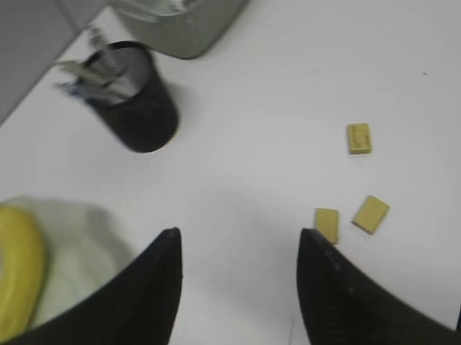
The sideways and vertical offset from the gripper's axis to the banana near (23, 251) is 20.3 centimeters to the left and 13.4 centimeters down.
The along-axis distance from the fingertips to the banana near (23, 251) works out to 18.7 centimeters.
